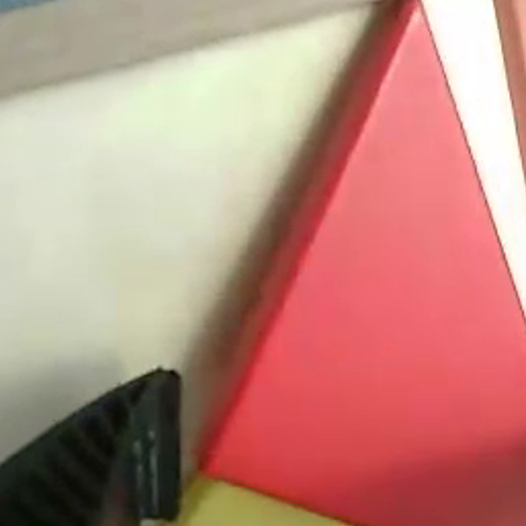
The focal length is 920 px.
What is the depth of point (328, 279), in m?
0.125
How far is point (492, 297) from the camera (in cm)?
12.7
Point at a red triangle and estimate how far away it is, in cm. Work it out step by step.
Location: (393, 410)
Edges: (231, 401), (518, 302)
Apparent span = √((518 − 231)² + (401 − 302)²) = 304 px
Actual span ≈ 4.2 cm
Distance = focal length × actual span / apparent span = 920 × 4.2 / 304 = 12.7 cm
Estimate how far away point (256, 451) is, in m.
0.128
